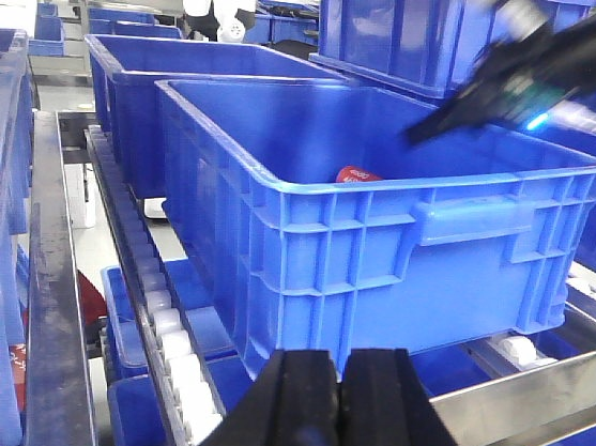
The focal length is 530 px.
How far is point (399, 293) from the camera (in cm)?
41.4
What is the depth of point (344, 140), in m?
0.79
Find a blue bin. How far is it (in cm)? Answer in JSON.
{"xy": [402, 261], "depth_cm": 39.5}
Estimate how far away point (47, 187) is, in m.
0.59
